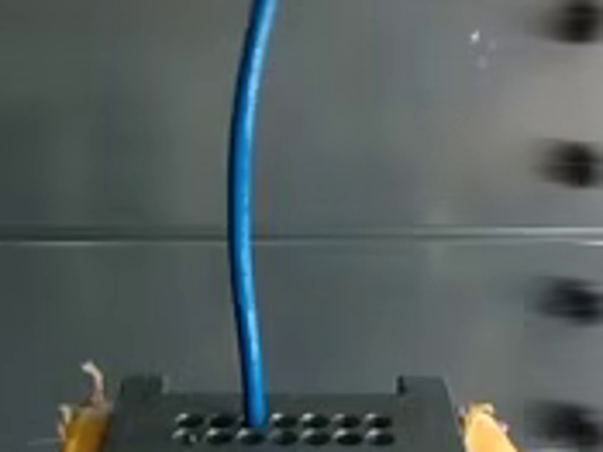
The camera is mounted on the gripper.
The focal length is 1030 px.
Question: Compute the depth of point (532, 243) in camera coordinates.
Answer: 23.3cm

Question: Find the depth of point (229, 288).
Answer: 23.9cm

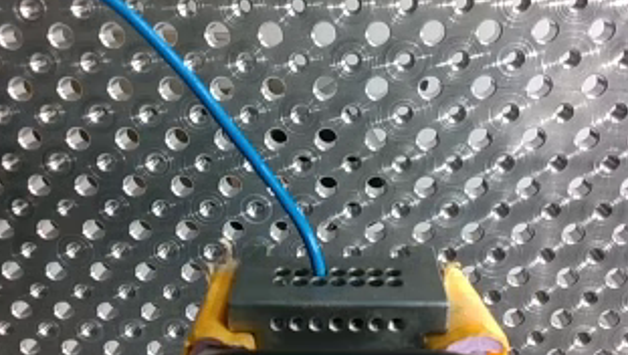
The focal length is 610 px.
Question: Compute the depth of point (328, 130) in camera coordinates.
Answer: 24.2cm

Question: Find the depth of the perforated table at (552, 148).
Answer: 23.6cm

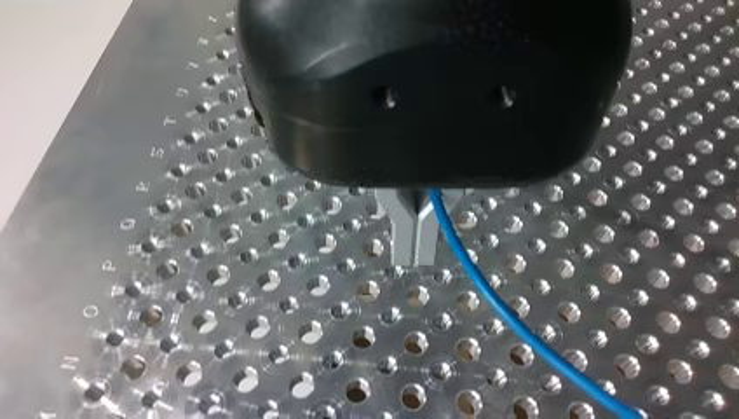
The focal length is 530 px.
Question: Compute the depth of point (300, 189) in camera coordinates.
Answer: 23.9cm

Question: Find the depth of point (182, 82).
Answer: 27.1cm

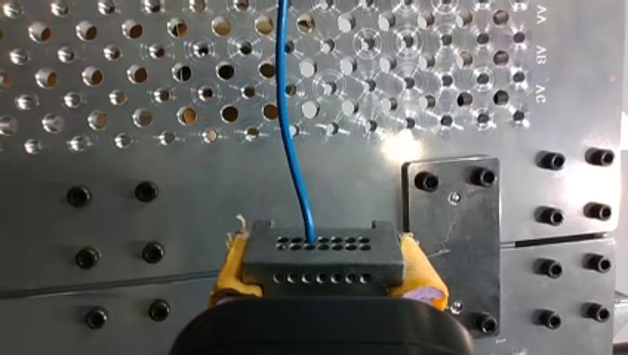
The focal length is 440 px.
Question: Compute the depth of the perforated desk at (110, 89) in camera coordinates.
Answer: 20.7cm

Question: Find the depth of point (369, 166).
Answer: 22.9cm

